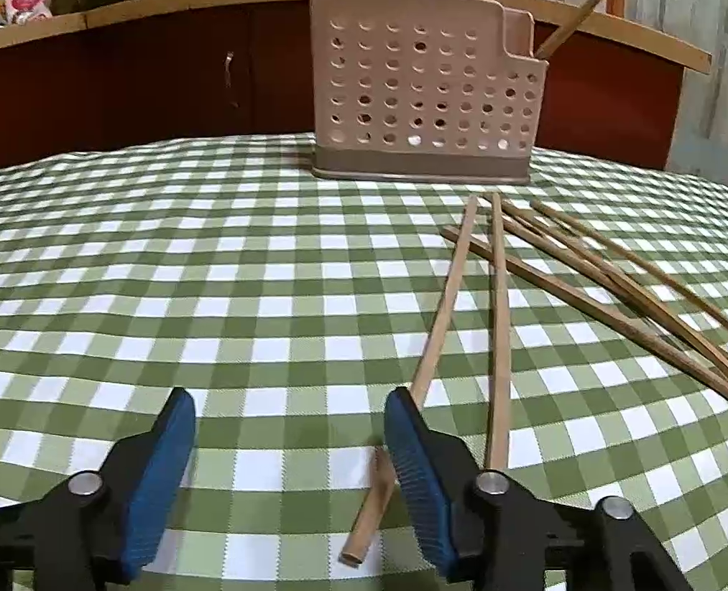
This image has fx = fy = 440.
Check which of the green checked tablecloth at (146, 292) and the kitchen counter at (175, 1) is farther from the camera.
the kitchen counter
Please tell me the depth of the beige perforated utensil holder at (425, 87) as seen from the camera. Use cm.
around 29.1 centimetres
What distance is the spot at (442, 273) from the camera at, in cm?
around 22.7 centimetres
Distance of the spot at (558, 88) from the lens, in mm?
around 592 millimetres
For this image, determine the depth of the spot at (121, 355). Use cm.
around 16.1 centimetres
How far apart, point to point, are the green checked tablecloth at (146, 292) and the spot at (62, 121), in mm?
around 719 millimetres
